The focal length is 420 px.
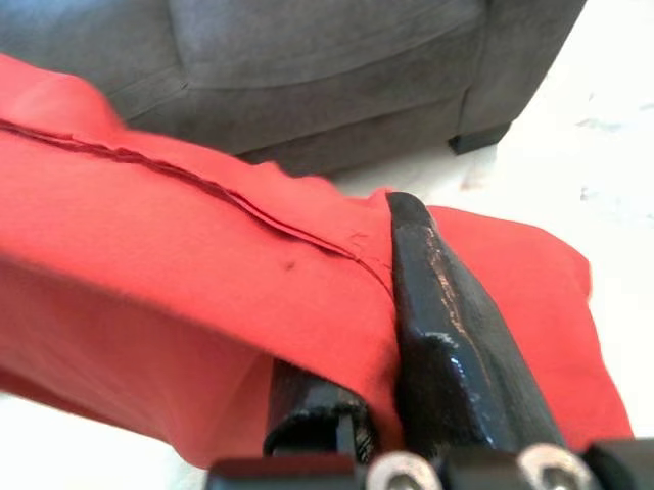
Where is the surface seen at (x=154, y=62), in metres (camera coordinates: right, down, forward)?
(-0.277, -0.284, 0.668)

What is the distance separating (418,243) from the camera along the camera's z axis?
0.068 m

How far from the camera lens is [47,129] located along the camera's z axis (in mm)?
87

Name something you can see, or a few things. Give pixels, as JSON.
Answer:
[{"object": "red cloth", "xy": [154, 256]}]

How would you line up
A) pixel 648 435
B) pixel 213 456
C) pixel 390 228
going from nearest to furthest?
pixel 390 228 < pixel 213 456 < pixel 648 435

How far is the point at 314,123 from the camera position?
0.735m

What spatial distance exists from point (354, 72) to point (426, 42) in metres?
0.127

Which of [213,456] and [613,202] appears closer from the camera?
[213,456]

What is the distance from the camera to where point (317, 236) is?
0.219 ft

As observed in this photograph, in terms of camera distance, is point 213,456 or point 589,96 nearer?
point 213,456

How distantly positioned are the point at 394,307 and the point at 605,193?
3.420ft

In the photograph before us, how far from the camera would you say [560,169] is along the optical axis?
0.958 metres

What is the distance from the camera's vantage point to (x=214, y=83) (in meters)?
0.672

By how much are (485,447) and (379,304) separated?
25 mm

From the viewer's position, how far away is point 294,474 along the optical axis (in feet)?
0.172

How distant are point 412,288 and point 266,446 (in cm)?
3.6

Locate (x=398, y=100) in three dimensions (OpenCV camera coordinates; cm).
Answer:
(12.9, -24.5, 73.8)

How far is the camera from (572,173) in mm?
947
